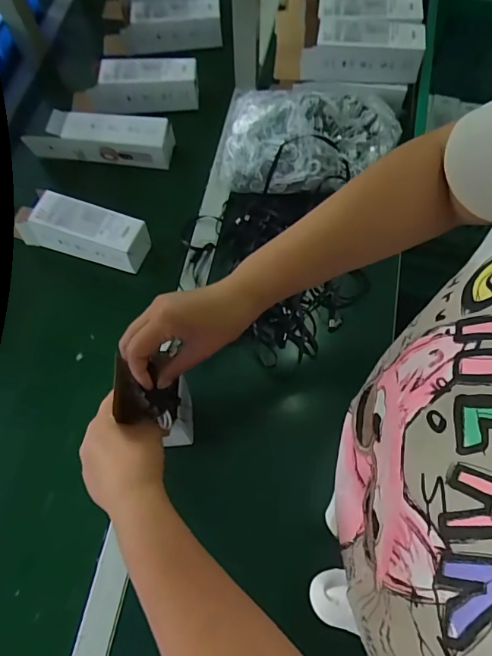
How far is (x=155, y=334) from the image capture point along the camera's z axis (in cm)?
37.0

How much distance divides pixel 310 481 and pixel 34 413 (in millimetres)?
385

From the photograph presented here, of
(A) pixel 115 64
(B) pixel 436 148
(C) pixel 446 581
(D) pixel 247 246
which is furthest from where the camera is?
(A) pixel 115 64

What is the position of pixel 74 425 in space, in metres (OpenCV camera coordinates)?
(-0.242, 0.137, 0.613)

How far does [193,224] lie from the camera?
74.7cm

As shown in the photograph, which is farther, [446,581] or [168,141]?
[168,141]

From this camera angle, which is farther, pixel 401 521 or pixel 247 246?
pixel 247 246

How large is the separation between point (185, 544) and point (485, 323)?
251 millimetres

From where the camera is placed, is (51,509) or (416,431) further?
(51,509)

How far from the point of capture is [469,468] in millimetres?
192

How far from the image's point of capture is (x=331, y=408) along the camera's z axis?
0.61m

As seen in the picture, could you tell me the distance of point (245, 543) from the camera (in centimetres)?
52.1

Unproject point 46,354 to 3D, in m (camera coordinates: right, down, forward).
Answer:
(-0.290, 0.038, 0.635)

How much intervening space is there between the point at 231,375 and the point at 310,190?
1.108ft

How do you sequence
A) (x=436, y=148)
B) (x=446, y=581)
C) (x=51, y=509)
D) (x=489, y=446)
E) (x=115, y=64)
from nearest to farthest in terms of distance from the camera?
1. (x=446, y=581)
2. (x=489, y=446)
3. (x=436, y=148)
4. (x=51, y=509)
5. (x=115, y=64)

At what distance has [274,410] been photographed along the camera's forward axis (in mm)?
613

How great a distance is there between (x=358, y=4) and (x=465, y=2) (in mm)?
277

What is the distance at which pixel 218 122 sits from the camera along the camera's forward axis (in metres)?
0.86

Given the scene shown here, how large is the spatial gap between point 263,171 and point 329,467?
47.1 cm

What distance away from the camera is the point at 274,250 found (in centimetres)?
38.9

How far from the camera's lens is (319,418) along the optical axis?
0.61 meters

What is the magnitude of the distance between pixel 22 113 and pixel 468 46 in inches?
40.27

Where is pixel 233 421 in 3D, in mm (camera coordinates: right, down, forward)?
(-17, 129, 601)
